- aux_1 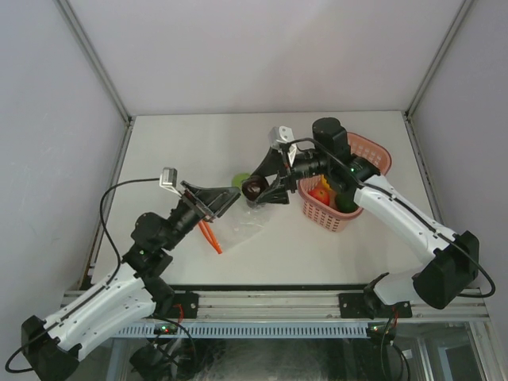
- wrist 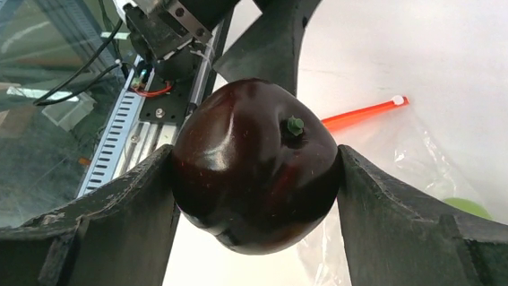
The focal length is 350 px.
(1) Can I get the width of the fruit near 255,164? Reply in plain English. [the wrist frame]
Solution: Looks like 6.1 cm.
